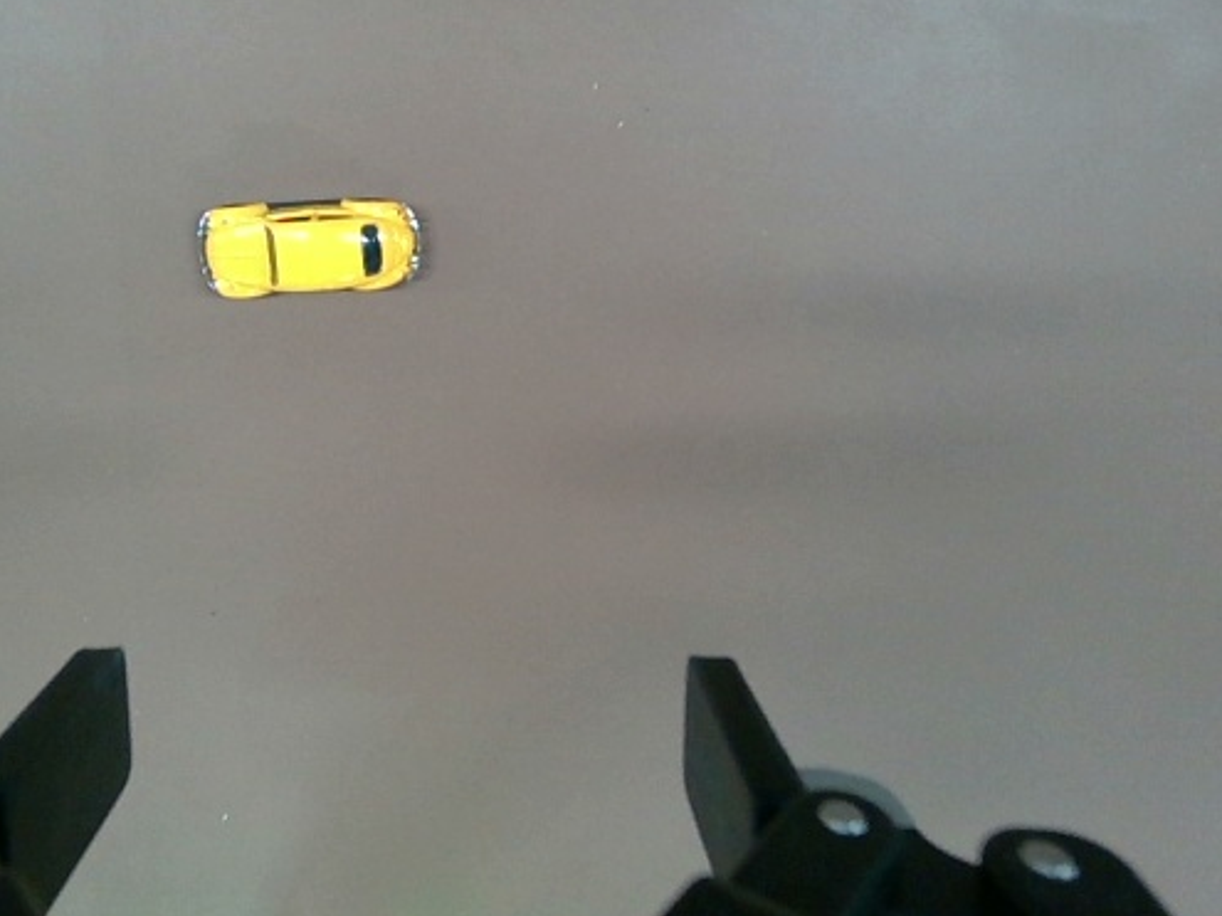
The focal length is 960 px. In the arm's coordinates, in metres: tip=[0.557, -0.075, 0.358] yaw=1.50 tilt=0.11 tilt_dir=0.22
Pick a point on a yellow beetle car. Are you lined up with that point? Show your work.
Yellow beetle car: pixel (332, 245)
Where the gripper would land: (428, 294)
Error right in the image ≈ -0.046 m
Error up in the image ≈ 0.032 m
Image right, in the arm's axes = (cos(yaw), sin(yaw)) = (cos(1.50), sin(1.50)) = (0.071, 0.997)
Image up, in the arm's axes = (-sin(yaw), cos(yaw)) = (-0.997, 0.071)
Move = error right × image right + error up × image up = -0.046 × (0.071, 0.997) + 0.032 × (-0.997, 0.071) = (-0.035, -0.044) m
Target = tip + move = (0.557, -0.075) + (-0.035, -0.044) = (0.522, -0.119) m
Length of the move = √((-0.035)² + (-0.044)²) = 0.056 m
Lined up (within 0.02 m)? 0.056 ≥ 0.02, so no
